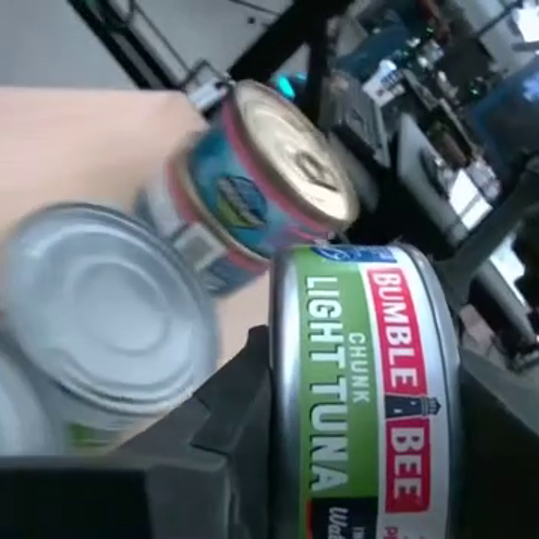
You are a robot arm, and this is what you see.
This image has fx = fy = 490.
Hey, how wide's the green label at (336, 391)?
Answer: 1.3 centimeters.
how long the green label at (336, 391) is?
A) 6.3 centimeters
B) 4.4 centimeters
Answer: B
